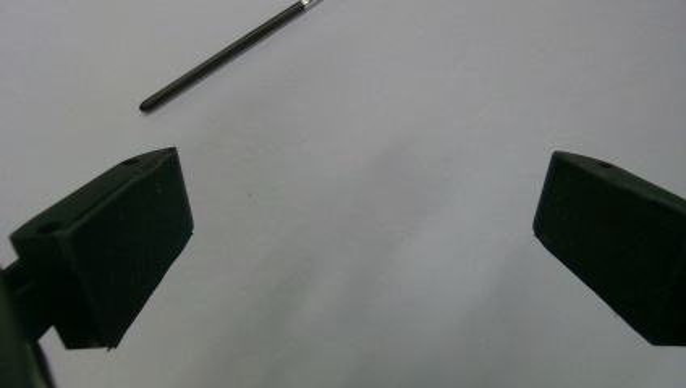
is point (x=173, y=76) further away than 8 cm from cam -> Yes.
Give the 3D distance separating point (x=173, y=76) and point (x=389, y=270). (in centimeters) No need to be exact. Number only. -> 16
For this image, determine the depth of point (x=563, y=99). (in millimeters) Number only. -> 197
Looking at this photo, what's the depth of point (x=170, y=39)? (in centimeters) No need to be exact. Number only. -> 21
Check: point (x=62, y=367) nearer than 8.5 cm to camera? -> No.
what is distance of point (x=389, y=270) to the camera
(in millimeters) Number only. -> 163
